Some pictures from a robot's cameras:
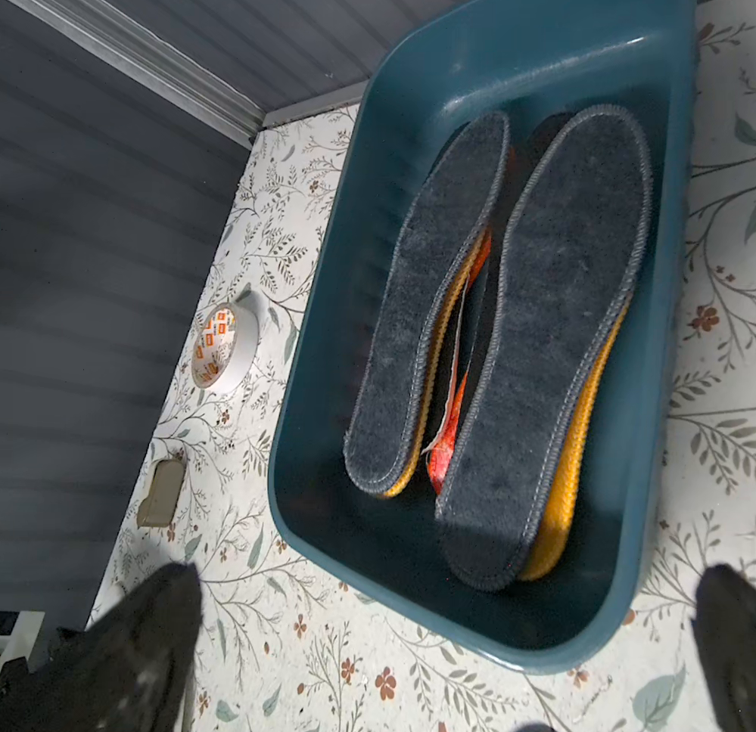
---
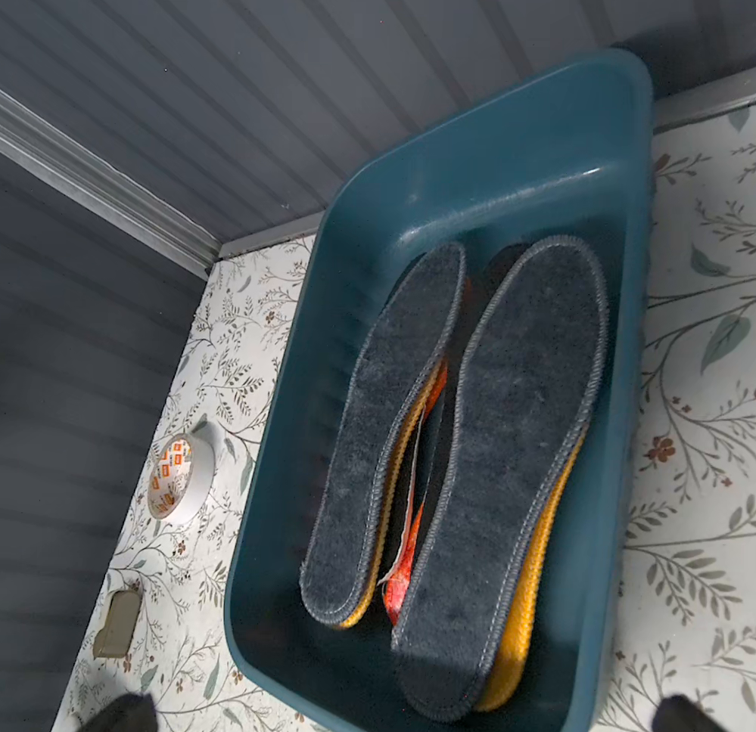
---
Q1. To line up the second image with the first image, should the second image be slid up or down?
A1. up

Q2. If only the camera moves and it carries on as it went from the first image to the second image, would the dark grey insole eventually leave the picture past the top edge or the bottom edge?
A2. the bottom edge

